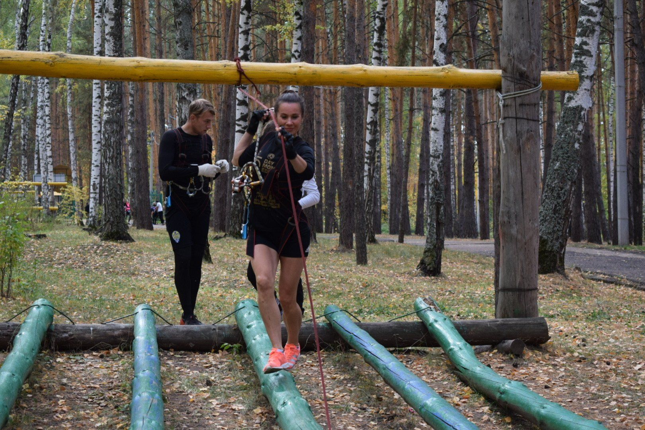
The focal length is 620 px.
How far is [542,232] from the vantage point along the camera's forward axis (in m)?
11.7

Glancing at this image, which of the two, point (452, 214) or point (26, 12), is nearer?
point (26, 12)

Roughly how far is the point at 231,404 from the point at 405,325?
222 cm

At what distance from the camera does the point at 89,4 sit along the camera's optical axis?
33.5 m

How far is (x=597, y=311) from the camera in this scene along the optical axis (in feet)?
29.0

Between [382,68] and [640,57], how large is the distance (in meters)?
19.2

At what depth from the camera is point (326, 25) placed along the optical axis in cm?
3253

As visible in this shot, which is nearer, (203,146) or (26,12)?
(203,146)

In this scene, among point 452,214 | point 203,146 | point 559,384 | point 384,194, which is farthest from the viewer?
point 384,194

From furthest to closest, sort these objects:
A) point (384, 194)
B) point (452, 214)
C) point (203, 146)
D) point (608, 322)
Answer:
point (384, 194) → point (452, 214) → point (608, 322) → point (203, 146)

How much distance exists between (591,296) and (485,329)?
5.14 metres

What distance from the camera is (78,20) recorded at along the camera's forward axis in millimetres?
36031

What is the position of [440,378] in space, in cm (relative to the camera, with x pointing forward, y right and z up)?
(568, 109, -150)

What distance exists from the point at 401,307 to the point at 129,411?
16.5ft

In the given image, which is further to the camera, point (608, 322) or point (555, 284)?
point (555, 284)

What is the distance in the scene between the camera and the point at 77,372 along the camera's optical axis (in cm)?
531

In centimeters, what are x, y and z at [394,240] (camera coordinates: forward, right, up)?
(2559, 299, -105)

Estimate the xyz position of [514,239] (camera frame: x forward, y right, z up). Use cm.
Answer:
(628, 194, -24)

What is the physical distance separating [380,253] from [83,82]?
26876 millimetres

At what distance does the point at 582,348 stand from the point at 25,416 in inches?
206

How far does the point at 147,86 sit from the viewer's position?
115 feet

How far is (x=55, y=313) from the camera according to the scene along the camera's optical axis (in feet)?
24.9

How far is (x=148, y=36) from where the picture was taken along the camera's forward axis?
29.8 meters
